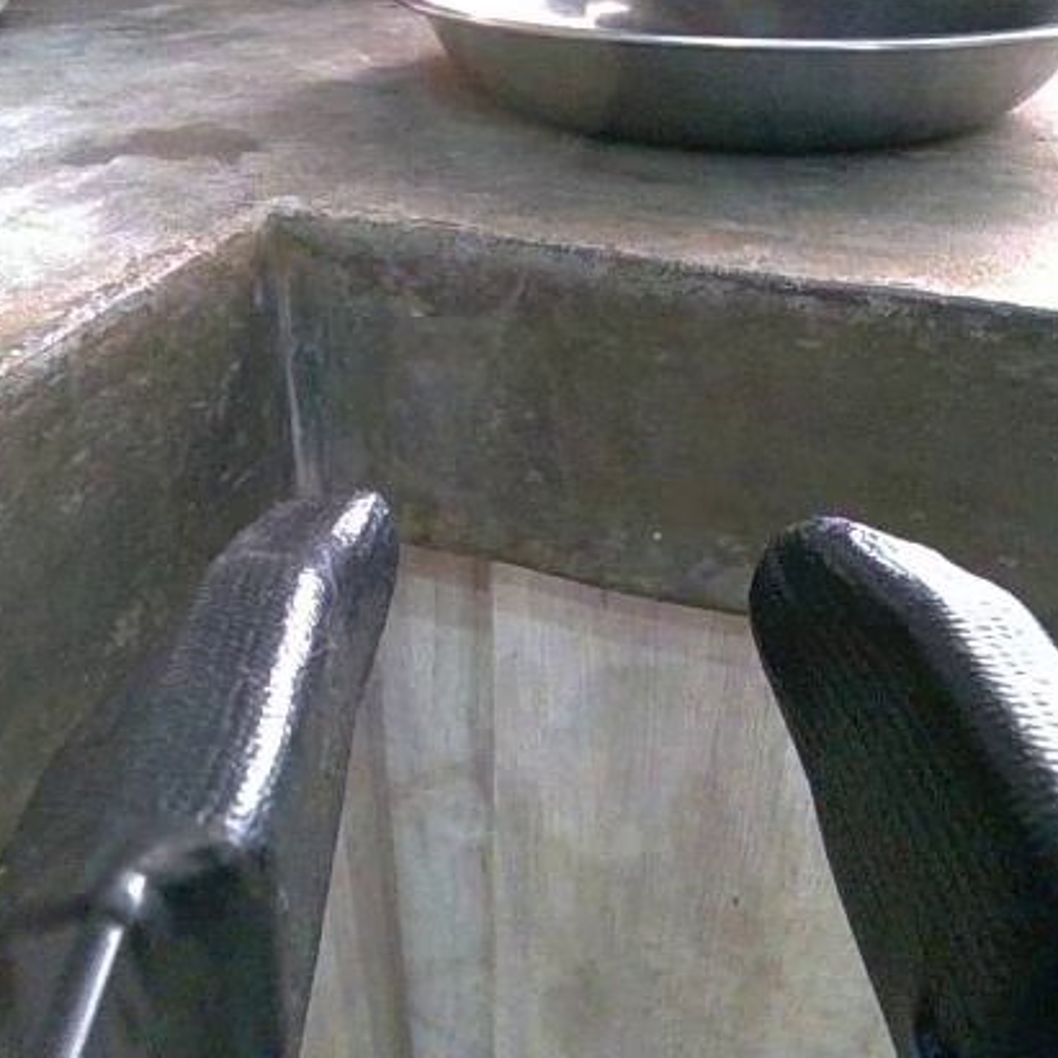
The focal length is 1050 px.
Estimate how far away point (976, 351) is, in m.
0.171
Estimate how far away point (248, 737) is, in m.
0.063
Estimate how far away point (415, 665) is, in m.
0.282
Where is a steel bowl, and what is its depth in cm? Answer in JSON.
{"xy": [750, 99], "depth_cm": 22.3}
